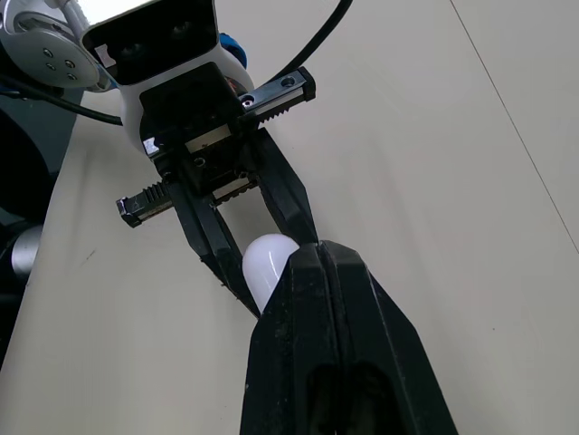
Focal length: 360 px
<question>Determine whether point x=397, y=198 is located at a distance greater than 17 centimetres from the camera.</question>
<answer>Yes.</answer>
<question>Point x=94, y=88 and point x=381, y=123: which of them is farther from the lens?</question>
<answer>Point x=381, y=123.</answer>
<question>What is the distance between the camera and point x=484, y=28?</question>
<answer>34.8 centimetres.</answer>
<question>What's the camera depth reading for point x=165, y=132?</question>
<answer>13.7 centimetres.</answer>
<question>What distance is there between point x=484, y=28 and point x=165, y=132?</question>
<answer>35.6 centimetres.</answer>
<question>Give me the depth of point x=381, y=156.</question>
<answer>28.5 centimetres.</answer>
